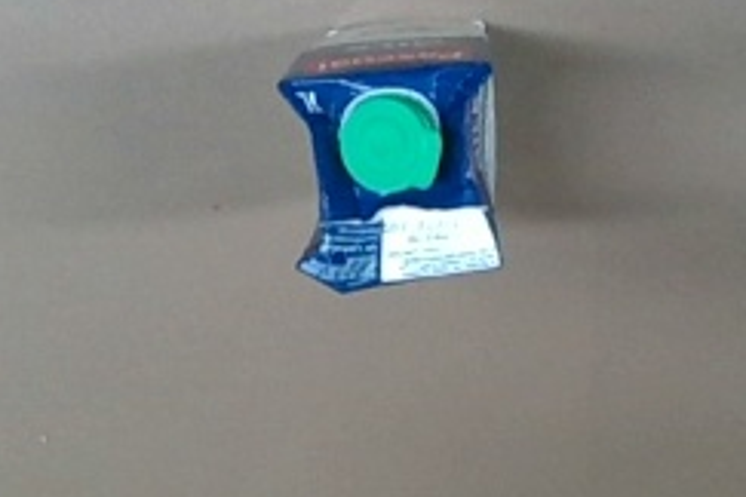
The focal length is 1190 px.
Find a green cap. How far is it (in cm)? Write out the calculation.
Position in the image: (391, 130)
Edges: (389, 90), (389, 194)
Size in the image = 194 − 90 = 104 px
True size ≈ 3.3 cm
Distance from the camera = focal length × true size / size in the image = 1190 × 3.3 / 104 = 37.8 cm
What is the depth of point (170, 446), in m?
0.620
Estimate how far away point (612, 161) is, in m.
0.587
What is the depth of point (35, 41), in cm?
58.0
